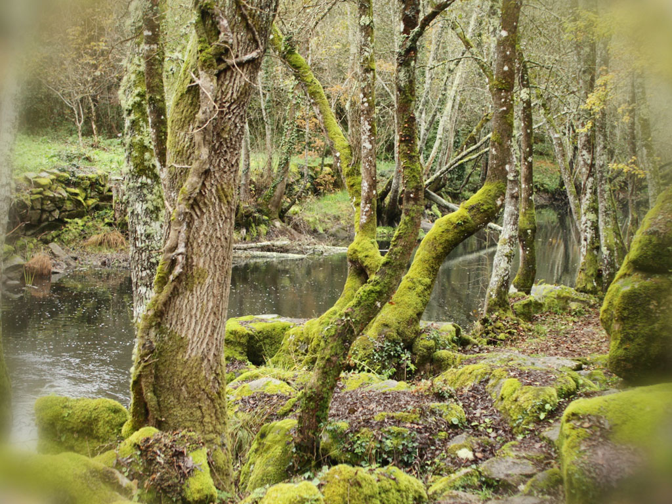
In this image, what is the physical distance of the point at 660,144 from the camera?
1420mm

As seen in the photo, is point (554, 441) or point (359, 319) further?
point (359, 319)

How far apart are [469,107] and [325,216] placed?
10.1m

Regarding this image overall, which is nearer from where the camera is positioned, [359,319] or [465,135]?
[359,319]

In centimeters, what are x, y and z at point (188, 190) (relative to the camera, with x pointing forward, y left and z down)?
(336, 115, -48)

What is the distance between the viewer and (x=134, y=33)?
15.0 feet

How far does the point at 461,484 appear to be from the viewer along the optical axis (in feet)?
10.0

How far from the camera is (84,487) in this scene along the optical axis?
4.11 feet

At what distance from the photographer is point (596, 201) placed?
11.2 m

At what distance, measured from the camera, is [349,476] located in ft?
9.86

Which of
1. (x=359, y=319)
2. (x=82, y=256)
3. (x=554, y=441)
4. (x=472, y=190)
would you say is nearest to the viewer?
(x=554, y=441)

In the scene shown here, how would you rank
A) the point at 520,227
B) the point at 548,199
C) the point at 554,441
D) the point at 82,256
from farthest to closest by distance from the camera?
the point at 548,199 → the point at 82,256 → the point at 520,227 → the point at 554,441

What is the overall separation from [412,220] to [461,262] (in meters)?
15.0

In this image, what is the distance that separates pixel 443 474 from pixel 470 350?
4.94 meters

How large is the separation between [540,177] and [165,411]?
1205 inches

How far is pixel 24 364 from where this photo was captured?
199 cm

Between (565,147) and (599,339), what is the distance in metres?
9.45

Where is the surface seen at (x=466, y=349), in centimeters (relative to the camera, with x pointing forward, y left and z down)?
(809, -245, 183)

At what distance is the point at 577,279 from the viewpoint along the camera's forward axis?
11.7 metres

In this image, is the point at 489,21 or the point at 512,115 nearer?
the point at 512,115

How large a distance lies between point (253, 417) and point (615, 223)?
969cm

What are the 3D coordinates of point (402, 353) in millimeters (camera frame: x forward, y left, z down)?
(6953, -1077, 1640)

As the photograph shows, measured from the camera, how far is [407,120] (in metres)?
5.15
